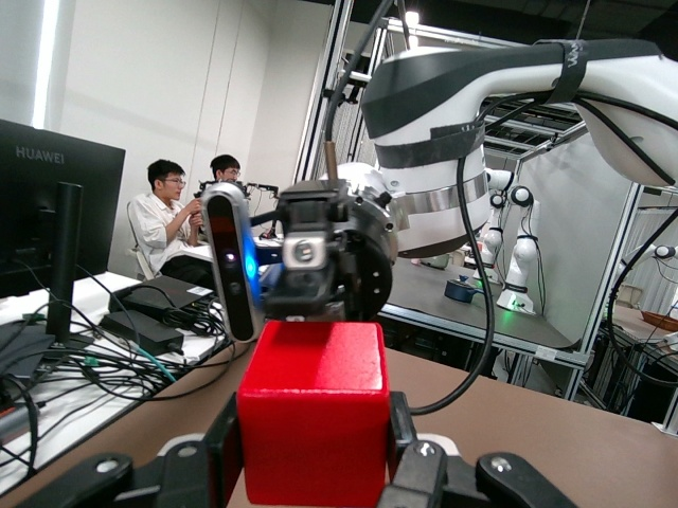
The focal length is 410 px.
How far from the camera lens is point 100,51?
103.46 inches

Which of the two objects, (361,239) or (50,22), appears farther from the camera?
(50,22)

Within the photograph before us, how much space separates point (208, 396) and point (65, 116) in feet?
8.096

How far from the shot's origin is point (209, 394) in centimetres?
78.5

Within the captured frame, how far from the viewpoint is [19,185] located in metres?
0.729

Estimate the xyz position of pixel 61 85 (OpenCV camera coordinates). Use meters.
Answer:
(-1.618, -1.001, 2.347)

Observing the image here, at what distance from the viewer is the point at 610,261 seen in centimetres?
173.8

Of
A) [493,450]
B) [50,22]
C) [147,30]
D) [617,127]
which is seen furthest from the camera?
[147,30]

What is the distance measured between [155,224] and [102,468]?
2712 millimetres

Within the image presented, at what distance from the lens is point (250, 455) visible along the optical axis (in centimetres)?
13.4

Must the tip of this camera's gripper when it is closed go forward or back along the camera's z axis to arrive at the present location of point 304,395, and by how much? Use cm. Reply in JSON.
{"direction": "back", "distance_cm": 3.6}

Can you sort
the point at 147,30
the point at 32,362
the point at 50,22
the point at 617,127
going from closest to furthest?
the point at 617,127 < the point at 32,362 < the point at 50,22 < the point at 147,30

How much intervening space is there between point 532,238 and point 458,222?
2.299 m

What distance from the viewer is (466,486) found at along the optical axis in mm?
106

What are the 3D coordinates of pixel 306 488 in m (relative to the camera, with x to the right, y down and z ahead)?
(-0.012, 0.078, 0.138)

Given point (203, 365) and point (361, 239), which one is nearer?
point (361, 239)

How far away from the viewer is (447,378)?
114.0 centimetres

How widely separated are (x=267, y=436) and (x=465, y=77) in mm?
317

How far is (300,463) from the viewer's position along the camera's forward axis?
0.134 metres

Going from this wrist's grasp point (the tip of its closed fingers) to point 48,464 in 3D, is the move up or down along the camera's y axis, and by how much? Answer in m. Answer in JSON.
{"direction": "down", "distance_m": 0.208}

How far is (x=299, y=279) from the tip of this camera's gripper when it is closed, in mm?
55

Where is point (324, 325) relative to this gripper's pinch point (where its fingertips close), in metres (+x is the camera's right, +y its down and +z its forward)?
(0.003, -0.035, 0.001)

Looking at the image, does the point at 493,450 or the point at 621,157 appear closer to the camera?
the point at 621,157

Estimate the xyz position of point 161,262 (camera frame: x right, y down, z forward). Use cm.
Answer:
(-111.4, 2.8, 252.1)

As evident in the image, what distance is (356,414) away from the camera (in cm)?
12.8

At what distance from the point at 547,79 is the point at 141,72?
3400 mm

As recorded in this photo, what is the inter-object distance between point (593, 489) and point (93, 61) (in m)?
3.234
